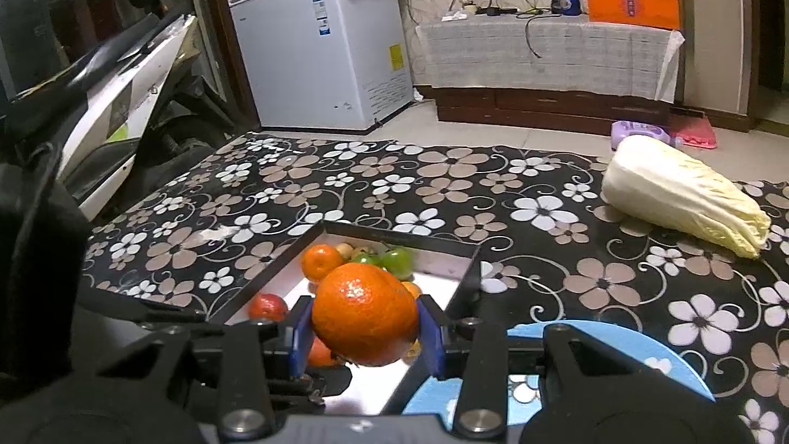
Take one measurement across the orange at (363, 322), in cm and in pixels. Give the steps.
Real size ≈ 3.2 cm
Opposite edges: (354, 362), (377, 267)
Size in pixels = √((377 - 354)² + (362 - 267)²) = 98 px
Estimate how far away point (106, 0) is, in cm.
188.4
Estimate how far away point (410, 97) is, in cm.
233.4
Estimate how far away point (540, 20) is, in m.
1.46
